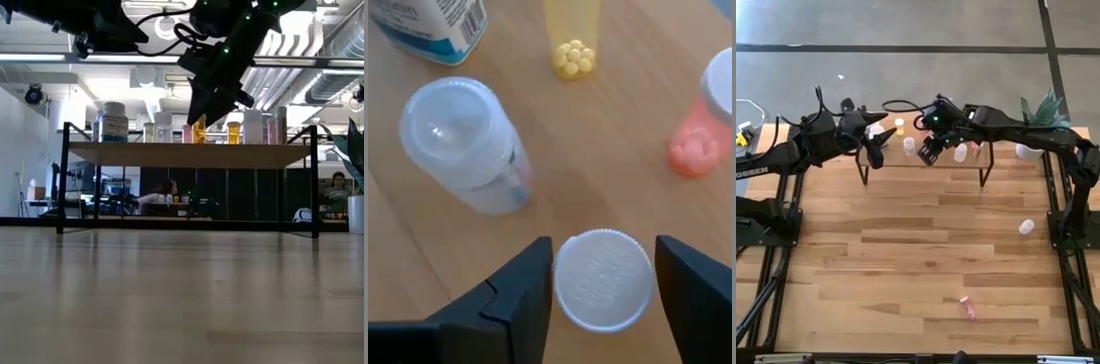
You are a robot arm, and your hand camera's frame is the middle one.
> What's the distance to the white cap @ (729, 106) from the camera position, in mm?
101 mm.
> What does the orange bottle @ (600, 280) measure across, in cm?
2.6 cm.
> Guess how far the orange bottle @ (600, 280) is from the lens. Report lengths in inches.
3.5 in.
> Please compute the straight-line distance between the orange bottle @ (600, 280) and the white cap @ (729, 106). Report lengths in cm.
6.4 cm.
